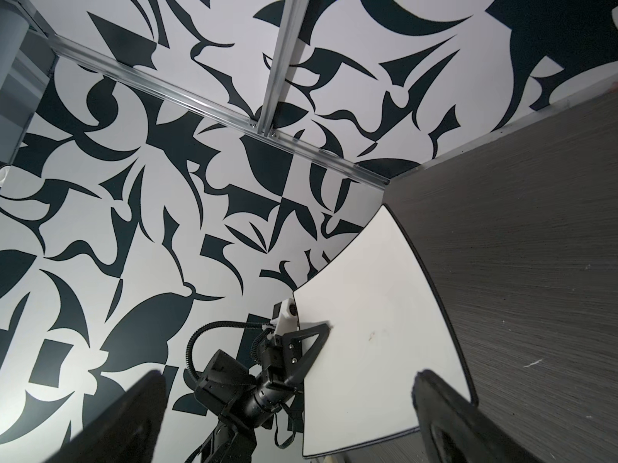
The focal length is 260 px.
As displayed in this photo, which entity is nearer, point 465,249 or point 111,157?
point 465,249

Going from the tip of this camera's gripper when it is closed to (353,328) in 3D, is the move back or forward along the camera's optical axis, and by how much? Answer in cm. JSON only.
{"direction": "forward", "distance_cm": 22.5}

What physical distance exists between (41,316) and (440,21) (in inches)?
37.08

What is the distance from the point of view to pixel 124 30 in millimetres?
520

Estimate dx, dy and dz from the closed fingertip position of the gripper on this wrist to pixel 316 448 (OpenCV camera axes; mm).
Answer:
(16, 183, 204)

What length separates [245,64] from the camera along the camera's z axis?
530mm

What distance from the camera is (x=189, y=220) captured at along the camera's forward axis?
67.8 centimetres

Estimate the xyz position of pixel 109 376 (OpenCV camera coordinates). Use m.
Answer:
(-0.486, 0.331, 0.592)

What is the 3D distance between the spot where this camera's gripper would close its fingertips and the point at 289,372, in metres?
0.289

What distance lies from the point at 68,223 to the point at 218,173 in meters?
0.374

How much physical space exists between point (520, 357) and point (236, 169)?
687 mm

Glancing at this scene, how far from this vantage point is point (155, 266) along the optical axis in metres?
0.644

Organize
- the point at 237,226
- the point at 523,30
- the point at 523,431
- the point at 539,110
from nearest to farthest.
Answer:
the point at 523,431 < the point at 523,30 < the point at 539,110 < the point at 237,226

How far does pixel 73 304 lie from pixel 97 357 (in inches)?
5.27

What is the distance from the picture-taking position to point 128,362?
23.91 inches

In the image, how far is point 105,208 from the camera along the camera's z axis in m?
0.619

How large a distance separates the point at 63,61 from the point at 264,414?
89.2cm

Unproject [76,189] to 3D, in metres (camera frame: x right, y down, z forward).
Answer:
(-0.575, -0.098, 0.602)

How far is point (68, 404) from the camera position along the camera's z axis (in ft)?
1.845

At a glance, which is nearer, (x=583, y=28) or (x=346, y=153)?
(x=583, y=28)

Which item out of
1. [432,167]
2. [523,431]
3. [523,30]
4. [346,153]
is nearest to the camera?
[523,431]

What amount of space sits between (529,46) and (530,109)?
0.394 ft

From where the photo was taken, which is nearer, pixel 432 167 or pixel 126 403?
pixel 126 403

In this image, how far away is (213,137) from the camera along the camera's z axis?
716 mm

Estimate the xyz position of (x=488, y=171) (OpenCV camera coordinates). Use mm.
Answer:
(313, -99, 481)

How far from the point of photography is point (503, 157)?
46.1 centimetres

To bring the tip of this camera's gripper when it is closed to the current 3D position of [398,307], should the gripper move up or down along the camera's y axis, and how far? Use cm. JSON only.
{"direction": "down", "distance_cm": 2.2}
